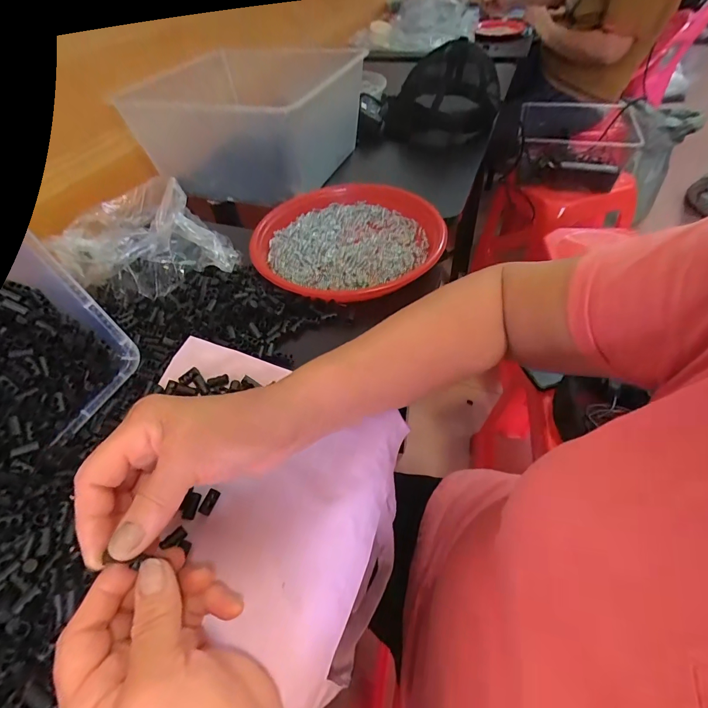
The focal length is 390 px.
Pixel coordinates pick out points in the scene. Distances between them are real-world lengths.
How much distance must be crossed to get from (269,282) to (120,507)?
0.882 ft

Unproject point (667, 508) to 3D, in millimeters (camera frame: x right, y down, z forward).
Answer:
(140, 69, 174)

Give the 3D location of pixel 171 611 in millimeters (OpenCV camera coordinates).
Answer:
(-92, 131, 197)

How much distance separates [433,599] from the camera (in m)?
0.340

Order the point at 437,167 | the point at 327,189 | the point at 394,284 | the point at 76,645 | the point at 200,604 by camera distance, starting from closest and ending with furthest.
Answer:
1. the point at 76,645
2. the point at 200,604
3. the point at 394,284
4. the point at 327,189
5. the point at 437,167

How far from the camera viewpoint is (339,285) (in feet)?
1.471

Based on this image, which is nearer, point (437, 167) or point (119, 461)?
point (119, 461)

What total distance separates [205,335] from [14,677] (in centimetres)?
27.4

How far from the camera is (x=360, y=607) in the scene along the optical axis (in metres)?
0.353

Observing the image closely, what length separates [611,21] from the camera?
1.032m

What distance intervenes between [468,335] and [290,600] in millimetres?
233

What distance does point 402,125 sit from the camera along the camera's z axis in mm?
720

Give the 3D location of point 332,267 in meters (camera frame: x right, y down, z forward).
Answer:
(-0.026, -0.105, 0.474)

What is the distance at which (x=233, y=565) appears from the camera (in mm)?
264

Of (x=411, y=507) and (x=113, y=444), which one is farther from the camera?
(x=411, y=507)

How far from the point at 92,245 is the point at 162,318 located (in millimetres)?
109

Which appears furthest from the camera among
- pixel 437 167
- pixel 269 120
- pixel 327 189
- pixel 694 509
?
pixel 437 167

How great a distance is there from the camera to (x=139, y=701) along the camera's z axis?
16.2 centimetres

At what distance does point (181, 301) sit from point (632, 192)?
1.313 metres

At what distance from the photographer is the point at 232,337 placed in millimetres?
389

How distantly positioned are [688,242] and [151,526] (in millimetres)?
337

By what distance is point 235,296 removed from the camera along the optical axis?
1.367 ft

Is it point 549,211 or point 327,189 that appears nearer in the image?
point 327,189
